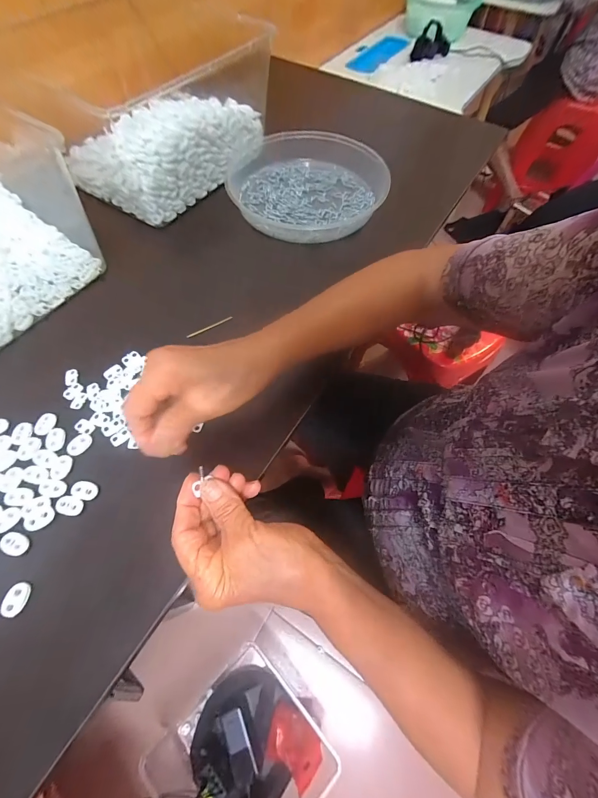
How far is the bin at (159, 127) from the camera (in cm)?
46.0
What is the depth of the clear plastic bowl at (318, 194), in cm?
47.7
